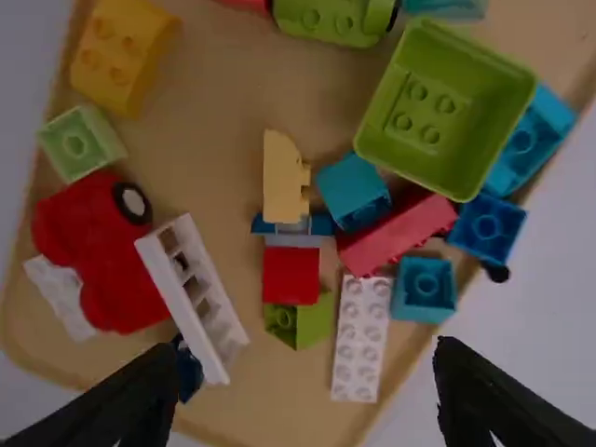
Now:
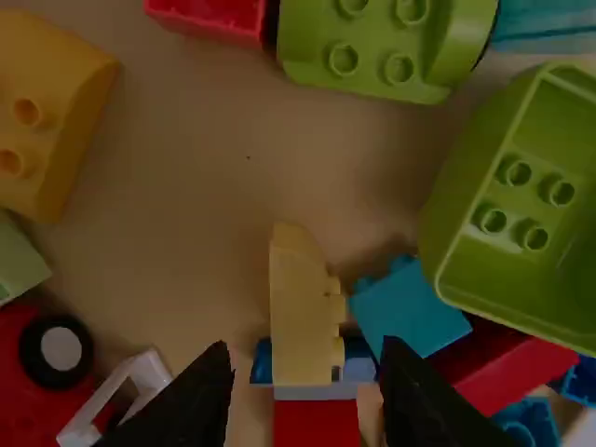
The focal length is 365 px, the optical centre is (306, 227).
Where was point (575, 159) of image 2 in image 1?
[451, 82]
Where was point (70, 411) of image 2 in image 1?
[139, 236]
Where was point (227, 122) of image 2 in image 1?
[243, 60]
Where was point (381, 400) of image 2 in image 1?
[338, 263]
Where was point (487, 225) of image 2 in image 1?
[400, 126]
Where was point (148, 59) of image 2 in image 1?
[196, 17]
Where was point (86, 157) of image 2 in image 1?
[154, 80]
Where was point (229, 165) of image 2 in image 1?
[243, 88]
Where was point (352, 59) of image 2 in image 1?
[316, 17]
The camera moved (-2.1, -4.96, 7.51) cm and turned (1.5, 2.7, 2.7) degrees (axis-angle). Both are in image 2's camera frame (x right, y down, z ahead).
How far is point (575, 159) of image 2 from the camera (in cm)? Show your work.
Match in image 1: (451, 82)
Lens distortion: small
Corrected for the turn = (451, 82) rotated by (-1.5, -2.7, -2.7) degrees = (424, 89)
Disparity in x = 424 - 575 = -151 px
Pixels from centre = 424 - 306 = 118 px
Depth = (focal length · move right - pixels from centre · move ahead) / disparity = (365 · (-2.1) - 118 · 7.51) / (-151) = (-766.5 - 886.18) / (-151) = -1652.68 / (-151) = 10.9 cm
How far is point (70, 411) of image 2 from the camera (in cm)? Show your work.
Match in image 1: (139, 236)
Lens distortion: small
Corrected for the turn = (139, 236) rotated by (-1.5, -2.7, -2.7) degrees = (118, 254)
Disparity in y = 254 - 411 = -157 px
Pixels from centre = 254 - 227 = 27 px
Depth = (focal length · move down - pixels from centre · move ahead) / disparity = (365 · (-4.96) - 27 · 7.51) / (-157) = (-1810.4 - 202.77) / (-157) = -2013.17 / (-157) = 12.8 cm
